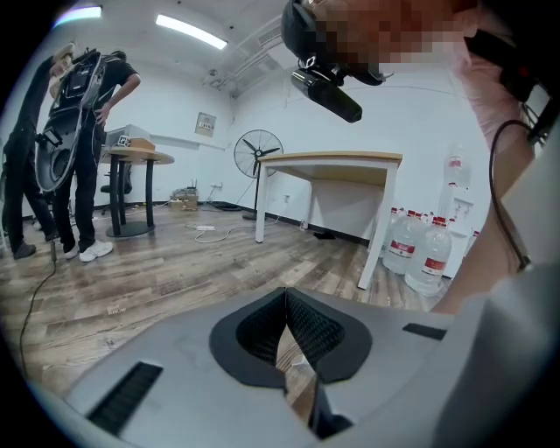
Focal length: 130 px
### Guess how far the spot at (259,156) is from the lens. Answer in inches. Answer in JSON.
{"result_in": 73.8}

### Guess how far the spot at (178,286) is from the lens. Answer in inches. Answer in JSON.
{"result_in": 19.3}

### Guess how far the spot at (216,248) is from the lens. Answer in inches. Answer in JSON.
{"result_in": 36.8}

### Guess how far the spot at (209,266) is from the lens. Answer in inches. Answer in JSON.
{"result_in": 27.7}

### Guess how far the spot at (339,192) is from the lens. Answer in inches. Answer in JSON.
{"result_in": 61.4}

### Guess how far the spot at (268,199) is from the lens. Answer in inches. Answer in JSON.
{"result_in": 91.3}

